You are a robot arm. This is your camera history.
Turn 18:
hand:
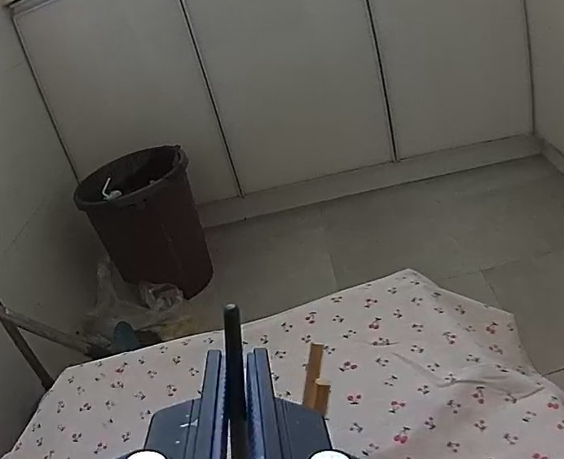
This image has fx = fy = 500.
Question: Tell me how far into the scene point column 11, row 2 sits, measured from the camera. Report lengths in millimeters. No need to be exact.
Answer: 974mm

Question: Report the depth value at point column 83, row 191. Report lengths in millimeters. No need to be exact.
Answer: 1054mm

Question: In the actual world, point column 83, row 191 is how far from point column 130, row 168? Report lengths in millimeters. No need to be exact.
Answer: 137mm

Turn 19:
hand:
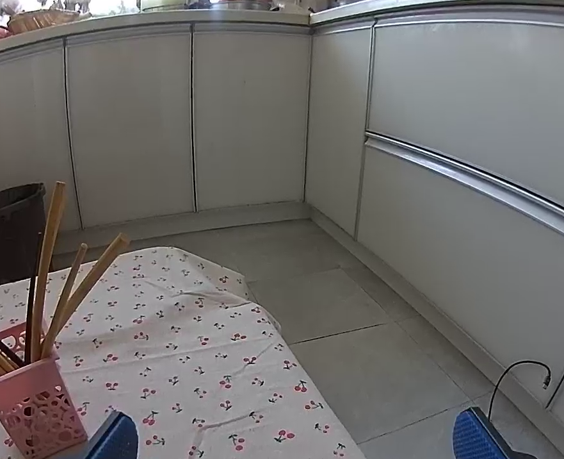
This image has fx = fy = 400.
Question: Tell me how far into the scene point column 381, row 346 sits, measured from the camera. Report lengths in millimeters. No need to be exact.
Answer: 839mm

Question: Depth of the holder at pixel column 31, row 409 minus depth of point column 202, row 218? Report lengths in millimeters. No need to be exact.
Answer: -1145mm

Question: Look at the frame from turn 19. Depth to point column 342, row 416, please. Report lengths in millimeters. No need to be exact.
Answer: 642mm

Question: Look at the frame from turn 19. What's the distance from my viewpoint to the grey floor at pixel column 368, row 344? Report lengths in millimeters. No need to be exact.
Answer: 844mm

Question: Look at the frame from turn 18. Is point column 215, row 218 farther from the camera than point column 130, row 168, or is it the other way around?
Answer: point column 215, row 218

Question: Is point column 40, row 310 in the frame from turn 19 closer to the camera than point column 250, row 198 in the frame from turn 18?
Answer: yes

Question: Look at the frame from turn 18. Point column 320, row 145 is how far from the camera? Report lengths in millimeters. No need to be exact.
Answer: 1227mm

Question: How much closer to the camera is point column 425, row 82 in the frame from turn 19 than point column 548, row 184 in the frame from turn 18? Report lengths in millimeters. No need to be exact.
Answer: 387mm

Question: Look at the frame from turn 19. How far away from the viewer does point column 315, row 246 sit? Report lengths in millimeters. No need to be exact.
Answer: 1332mm

